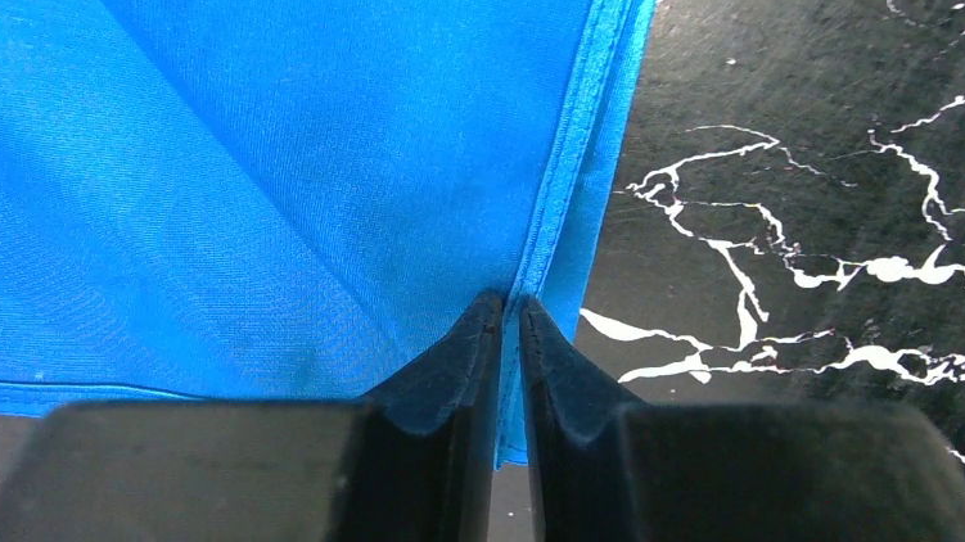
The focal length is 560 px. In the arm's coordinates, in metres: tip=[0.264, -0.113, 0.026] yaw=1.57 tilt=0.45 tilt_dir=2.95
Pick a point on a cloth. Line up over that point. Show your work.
Cloth: pixel (305, 108)
Spot straight below the gripper: (506, 294)
Offset right in the picture: about -0.048 m
Offset up in the picture: about 0.051 m
Picture right, in the arm's axes = (cos(yaw), sin(yaw)) = (cos(1.57), sin(1.57)) = (0.001, 1.000)
Picture up, in the arm's axes = (-sin(yaw), cos(yaw)) = (-1.000, 0.001)
Move = offset right * picture right + offset up * picture up = -0.048 * (0.001, 1.000) + 0.051 * (-1.000, 0.001) = (-0.051, -0.048) m
New position = tip + move = (0.264, -0.113) + (-0.051, -0.048) = (0.213, -0.161) m
Distance to move = sqrt((-0.051)^2 + (-0.048)^2) = 0.070 m
Lined up already (within 0.02 m)? 0.070 >= 0.02, so no
